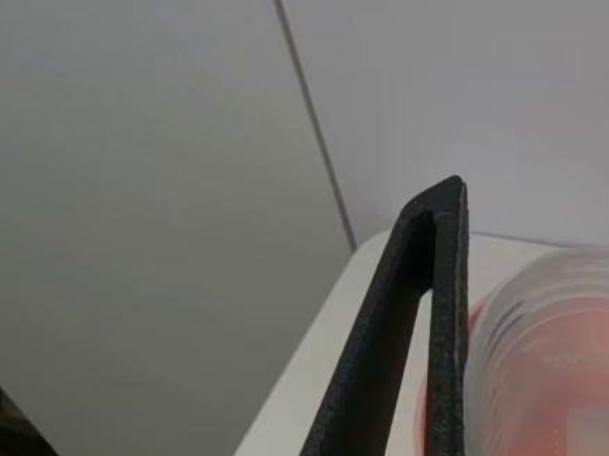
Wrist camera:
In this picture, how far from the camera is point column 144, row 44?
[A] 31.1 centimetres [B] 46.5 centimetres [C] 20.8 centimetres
B
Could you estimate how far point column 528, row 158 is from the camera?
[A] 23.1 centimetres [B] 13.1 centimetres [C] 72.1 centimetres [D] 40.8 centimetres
D
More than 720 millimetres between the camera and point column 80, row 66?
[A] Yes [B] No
B
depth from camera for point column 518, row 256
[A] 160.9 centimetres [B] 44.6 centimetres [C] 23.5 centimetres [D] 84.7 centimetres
B
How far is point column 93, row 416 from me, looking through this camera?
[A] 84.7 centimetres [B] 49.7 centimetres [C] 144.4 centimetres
A
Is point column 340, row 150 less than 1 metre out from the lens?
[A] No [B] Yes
B
